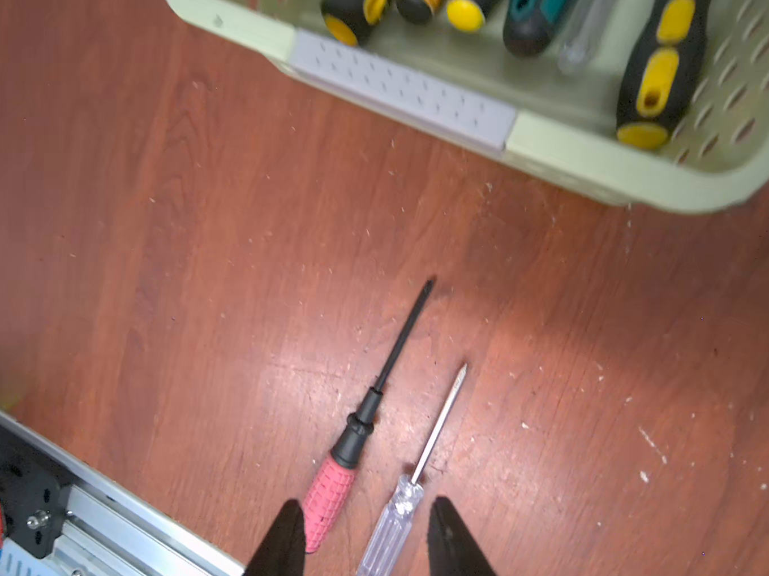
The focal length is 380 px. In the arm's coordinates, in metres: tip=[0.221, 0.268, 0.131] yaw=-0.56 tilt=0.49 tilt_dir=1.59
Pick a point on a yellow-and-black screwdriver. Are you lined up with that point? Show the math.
Yellow-and-black screwdriver: at (665, 65)
Spot straight below the gripper: (427, 387)
Offset right in the image: about 0.093 m
Offset up in the image: about 0.132 m
Image right, in the arm's axes = (cos(yaw), sin(yaw)) = (cos(-0.56), sin(-0.56)) = (0.847, -0.531)
Image up, in the arm's axes = (-sin(yaw), cos(yaw)) = (0.531, 0.847)
Move = offset right * image right + offset up * image up = 0.093 * (0.847, -0.531) + 0.132 * (0.531, 0.847) = (0.149, 0.062) m
Target = tip + move = (0.221, 0.268) + (0.149, 0.062) = (0.370, 0.330) m
Length of the move = sqrt(0.149^2 + 0.062^2) = 0.161 m
Lined up (within 0.02 m)? 0.161 >= 0.02, so no
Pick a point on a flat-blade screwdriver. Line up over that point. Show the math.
Flat-blade screwdriver: at (397, 517)
Spot straight below the gripper: (427, 387)
Offset right in the image: about -0.015 m
Offset up in the image: about -0.068 m
Image right, in the arm's axes = (cos(yaw), sin(yaw)) = (cos(-0.56), sin(-0.56)) = (0.847, -0.531)
Image up, in the arm's axes = (-sin(yaw), cos(yaw)) = (0.531, 0.847)
Move = offset right * image right + offset up * image up = -0.015 * (0.847, -0.531) + (-0.068) * (0.531, 0.847) = (-0.049, -0.050) m
Target = tip + move = (0.221, 0.268) + (-0.049, -0.050) = (0.172, 0.218) m
Length of the move = sqrt((-0.049)^2 + (-0.050)^2) = 0.070 m
Lined up already (within 0.02 m)? 0.070 >= 0.02, so no
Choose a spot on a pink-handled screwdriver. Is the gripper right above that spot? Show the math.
Pink-handled screwdriver: at (329, 489)
Spot straight below the gripper: (427, 387)
Offset right in the image: about -0.051 m
Offset up in the image: about -0.052 m
Image right, in the arm's axes = (cos(yaw), sin(yaw)) = (cos(-0.56), sin(-0.56)) = (0.847, -0.531)
Image up, in the arm's axes = (-sin(yaw), cos(yaw)) = (0.531, 0.847)
Move = offset right * image right + offset up * image up = -0.051 * (0.847, -0.531) + (-0.052) * (0.531, 0.847) = (-0.071, -0.017) m
Target = tip + move = (0.221, 0.268) + (-0.071, -0.017) = (0.150, 0.251) m
Length of the move = sqrt((-0.071)^2 + (-0.017)^2) = 0.073 m
Lined up (within 0.02 m)? 0.073 >= 0.02, so no
